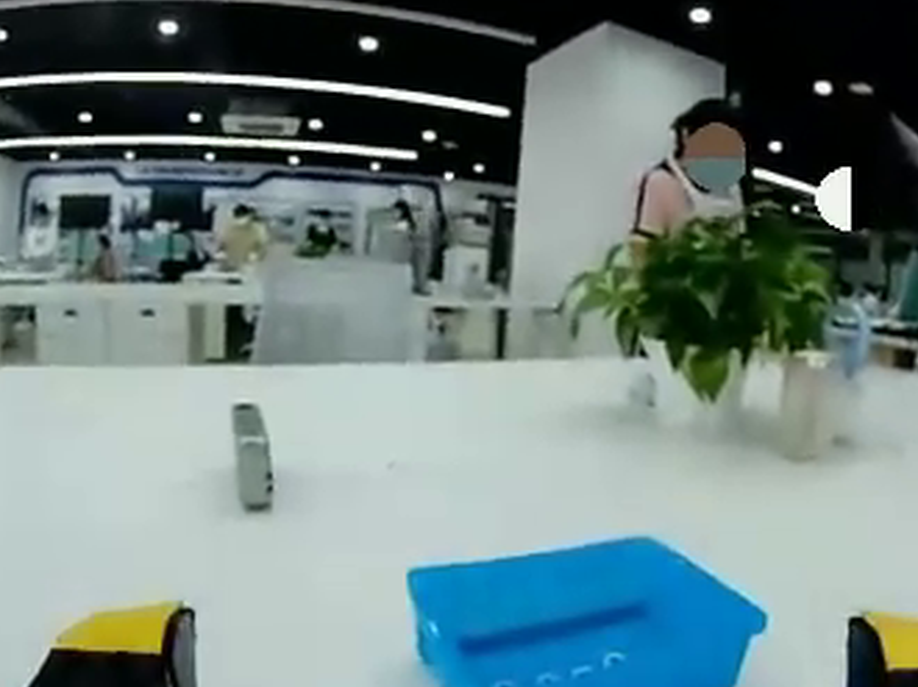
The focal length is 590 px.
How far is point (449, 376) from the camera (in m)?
1.08
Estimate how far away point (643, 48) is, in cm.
318.4
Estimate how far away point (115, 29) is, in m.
3.02
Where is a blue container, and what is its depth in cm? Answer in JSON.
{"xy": [560, 652], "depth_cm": 31.3}
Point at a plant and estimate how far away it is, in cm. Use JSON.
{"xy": [727, 290], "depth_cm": 73.0}
